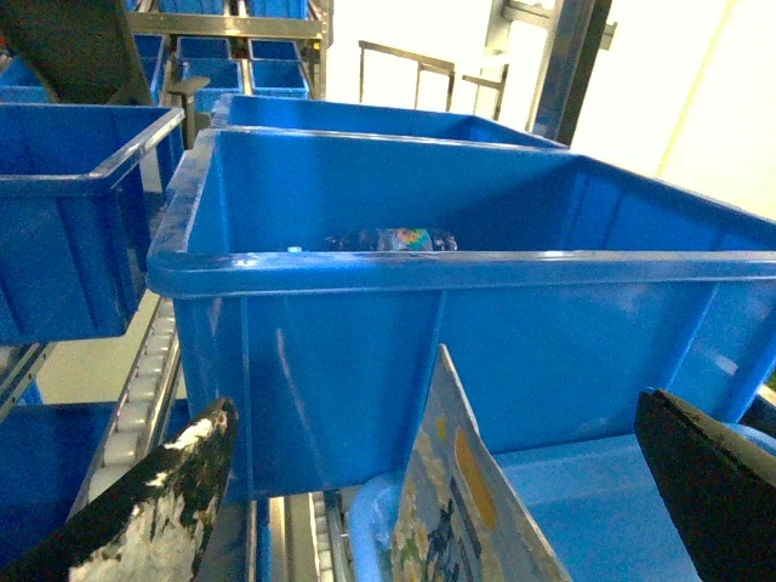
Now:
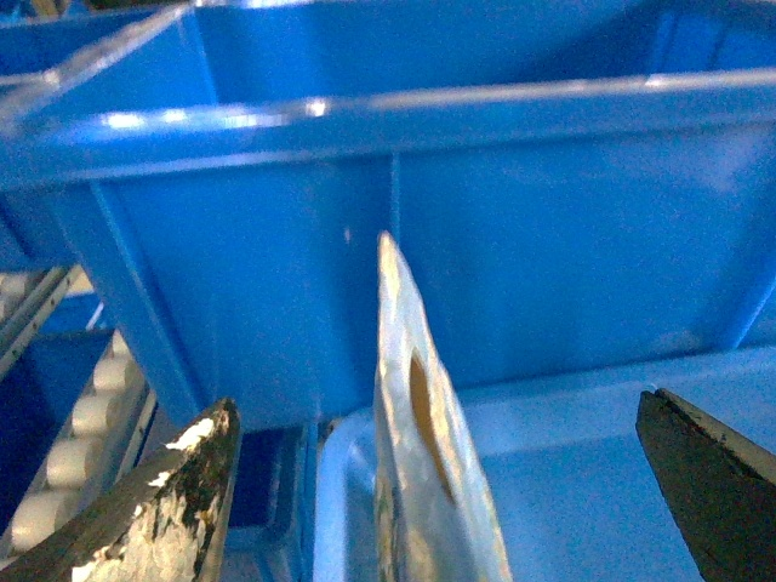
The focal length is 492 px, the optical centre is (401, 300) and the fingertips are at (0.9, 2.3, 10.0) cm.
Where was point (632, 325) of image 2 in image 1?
[578, 411]
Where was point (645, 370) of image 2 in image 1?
[585, 447]
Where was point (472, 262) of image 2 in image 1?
[484, 367]
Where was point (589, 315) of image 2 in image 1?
[553, 405]
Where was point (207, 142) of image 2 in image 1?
[327, 276]
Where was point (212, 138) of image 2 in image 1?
[331, 274]
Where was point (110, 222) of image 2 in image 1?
[244, 326]
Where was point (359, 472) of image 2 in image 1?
[380, 527]
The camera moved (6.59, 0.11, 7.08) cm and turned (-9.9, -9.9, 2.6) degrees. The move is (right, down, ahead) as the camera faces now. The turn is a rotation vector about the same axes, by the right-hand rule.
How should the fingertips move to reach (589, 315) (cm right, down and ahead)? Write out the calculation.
Same point in image 1: (553, 405)
Lens distortion: small
Corrected for the turn = (553, 405) rotated by (9.9, 9.9, -2.6) degrees = (651, 313)
Disparity in x = 651 - 589 = 62 px
Pixels from centre = 651 - 401 = 250 px
Depth = (focal length * move right - pixels from centre * move ahead) / disparity = (492 * 6.59 - 250 * 7.08) / 62 = (3242.28 - 1770) / 62 = 1472.28 / 62 = 23.7 cm
Right of the camera = (x - centre x) * depth / focal length = (589 - 401) * 23.7 / 492 = 9.1 cm
Down from the camera = (y - centre y) * depth / focal length = (315 - 300) * 23.7 / 492 = 0.7 cm
Offset = (right, down, depth) - fingertips = (9.1, 0.7, 23.7) - (0.9, 2.3, 10.0) = (8.2, -1.6, 13.7) cm
If I closed now, would that point be between the fingertips? no
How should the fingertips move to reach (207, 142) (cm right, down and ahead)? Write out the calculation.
Same point in image 1: (327, 276)
Lens distortion: small
Corrected for the turn = (327, 276) rotated by (9.9, 9.9, -2.6) degrees = (409, 191)
Disparity in x = 409 - 207 = 202 px
Pixels from centre = 409 - 401 = 8 px
Depth = (focal length * move right - pixels from centre * move ahead) / disparity = (492 * 6.59 - 8 * 7.08) / 202 = (3242.28 - 56.64) / 202 = 3185.64 / 202 = 15.8 cm
Right of the camera = (x - centre x) * depth / focal length = (207 - 401) * 15.8 / 492 = -6.2 cm
Down from the camera = (y - centre y) * depth / focal length = (142 - 300) * 15.8 / 492 = -5.1 cm
Offset = (right, down, depth) - fingertips = (-6.2, -5.1, 15.8) - (0.9, 2.3, 10.0) = (-7.1, -7.4, 5.8) cm
If I closed now, would that point be between the fingertips? no
